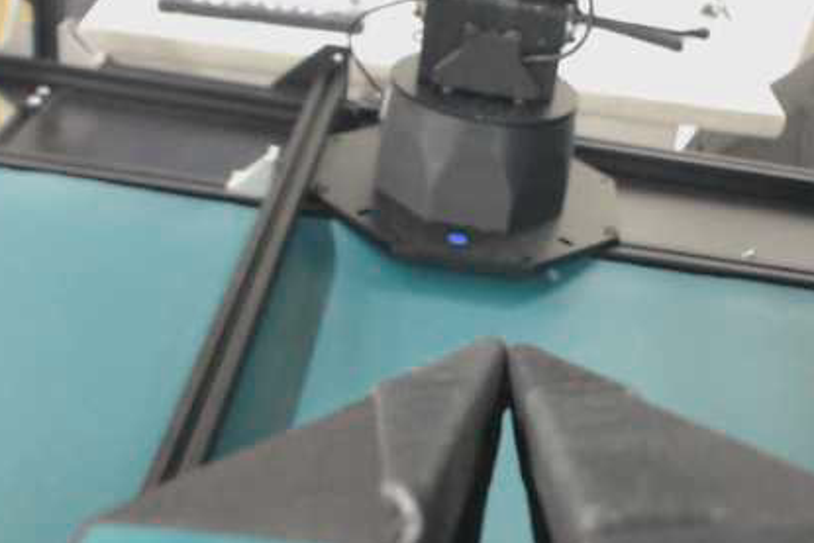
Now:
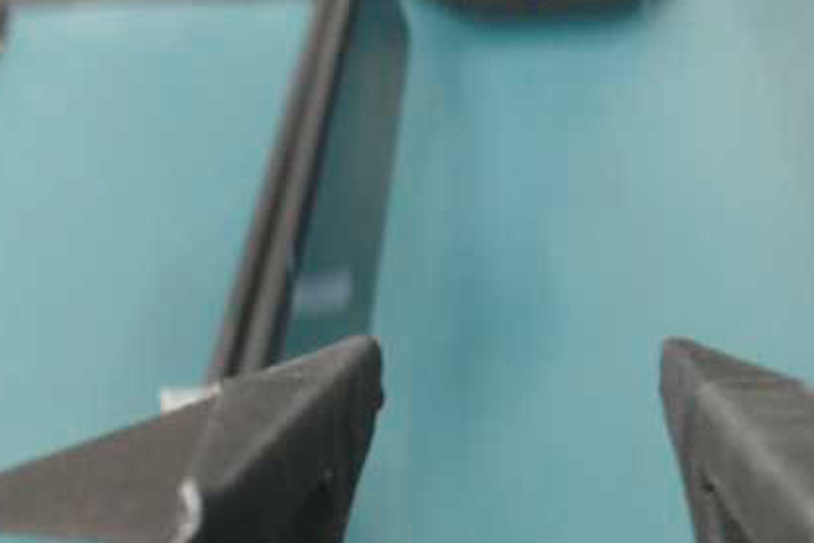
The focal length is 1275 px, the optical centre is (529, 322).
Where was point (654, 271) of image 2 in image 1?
[524, 536]
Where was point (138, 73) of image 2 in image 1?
[76, 248]
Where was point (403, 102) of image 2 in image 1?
[321, 328]
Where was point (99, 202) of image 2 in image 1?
[19, 370]
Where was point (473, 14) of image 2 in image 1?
[398, 256]
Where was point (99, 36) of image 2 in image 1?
[44, 203]
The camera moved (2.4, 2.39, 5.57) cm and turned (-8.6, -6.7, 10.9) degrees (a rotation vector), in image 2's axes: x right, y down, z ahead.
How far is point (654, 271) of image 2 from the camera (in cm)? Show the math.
Same point in image 1: (524, 536)
Lens distortion: small
With the camera's turn undone = (524, 536) rotated by (8.6, 6.7, -10.9) degrees = (695, 327)
Disparity in y = 327 - 271 = 56 px
Pixels from centre = 327 - 322 = 5 px
Depth = (focal length * move down - pixels from centre * move ahead) / disparity = (1275 * 2.39 - 5 * 5.57) / 56 = (3047.25 - 27.85) / 56 = 3019.4 / 56 = 53.9 cm
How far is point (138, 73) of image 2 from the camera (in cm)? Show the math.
Same point in image 1: (76, 248)
Lens distortion: small
With the camera's turn undone = (76, 248) rotated by (8.6, 6.7, -10.9) degrees = (208, 132)
Disparity in x = 208 - 138 = 70 px
Pixels from centre = 208 - 529 = -321 px
Depth = (focal length * move right - pixels from centre * move ahead) / disparity = (1275 * 2.4 - (-321) * 5.57) / 70 = (3060 - (-1787.97)) / 70 = 4847.97 / 70 = 69.3 cm
